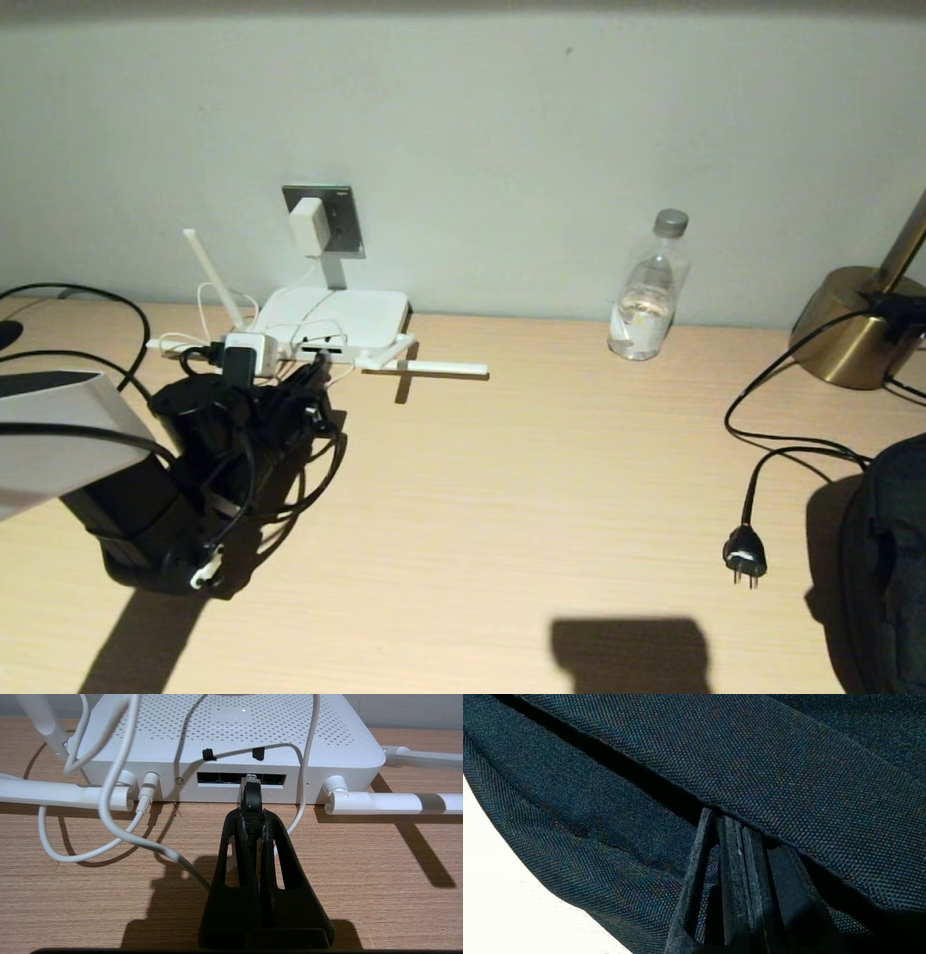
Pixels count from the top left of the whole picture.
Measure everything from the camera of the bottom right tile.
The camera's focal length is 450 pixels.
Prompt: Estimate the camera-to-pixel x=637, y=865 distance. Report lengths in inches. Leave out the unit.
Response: 5.6

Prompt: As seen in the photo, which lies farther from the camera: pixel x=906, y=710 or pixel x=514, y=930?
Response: pixel x=514, y=930

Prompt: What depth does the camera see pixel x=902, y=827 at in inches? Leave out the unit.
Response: 4.1

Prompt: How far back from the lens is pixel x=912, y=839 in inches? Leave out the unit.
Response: 4.0

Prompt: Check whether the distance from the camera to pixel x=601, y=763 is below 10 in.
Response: Yes.

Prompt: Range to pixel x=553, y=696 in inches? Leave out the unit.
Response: 4.7

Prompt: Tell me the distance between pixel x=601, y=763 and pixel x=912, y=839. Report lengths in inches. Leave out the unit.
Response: 3.8

